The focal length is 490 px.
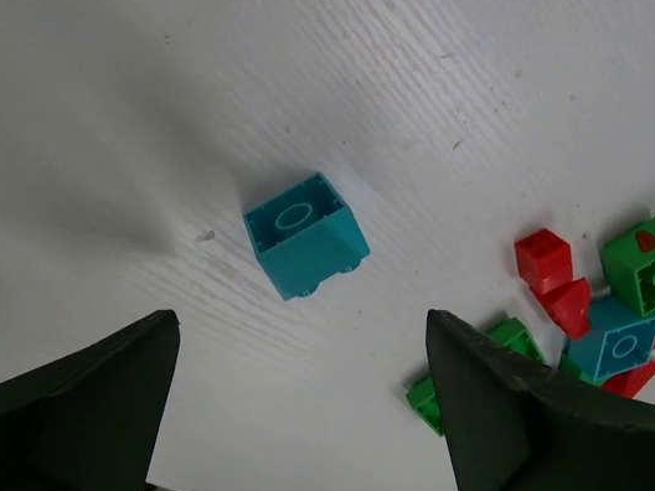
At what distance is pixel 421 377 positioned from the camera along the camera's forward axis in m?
0.231

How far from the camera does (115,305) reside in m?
0.170

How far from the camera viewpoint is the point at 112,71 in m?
0.137

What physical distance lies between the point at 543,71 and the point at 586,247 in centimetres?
8.8

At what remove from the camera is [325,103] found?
0.519 ft

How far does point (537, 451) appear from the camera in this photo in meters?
0.074

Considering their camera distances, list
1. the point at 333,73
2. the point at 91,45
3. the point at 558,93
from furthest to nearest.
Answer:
the point at 558,93 → the point at 333,73 → the point at 91,45

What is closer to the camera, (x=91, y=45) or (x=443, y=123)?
(x=91, y=45)

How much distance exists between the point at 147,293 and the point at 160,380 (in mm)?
45

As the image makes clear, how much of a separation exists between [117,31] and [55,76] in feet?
0.070

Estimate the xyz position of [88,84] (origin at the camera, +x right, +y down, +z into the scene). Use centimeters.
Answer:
(-6.7, -4.5, 13.7)

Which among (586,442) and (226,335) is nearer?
(586,442)

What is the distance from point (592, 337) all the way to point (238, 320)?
0.541 ft

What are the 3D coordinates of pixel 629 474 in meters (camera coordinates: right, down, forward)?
(0.033, 0.025, 0.053)

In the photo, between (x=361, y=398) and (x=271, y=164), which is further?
(x=361, y=398)

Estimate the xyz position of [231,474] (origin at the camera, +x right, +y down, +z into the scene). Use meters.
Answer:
(-0.046, 0.110, 0.227)

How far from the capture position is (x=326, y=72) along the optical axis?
0.504ft

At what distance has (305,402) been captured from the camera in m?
0.218

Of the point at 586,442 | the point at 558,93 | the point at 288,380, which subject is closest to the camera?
the point at 586,442

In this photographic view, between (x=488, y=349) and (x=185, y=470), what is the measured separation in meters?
0.171

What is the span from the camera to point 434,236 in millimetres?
195

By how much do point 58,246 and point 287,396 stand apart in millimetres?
113

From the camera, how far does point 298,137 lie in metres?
0.160
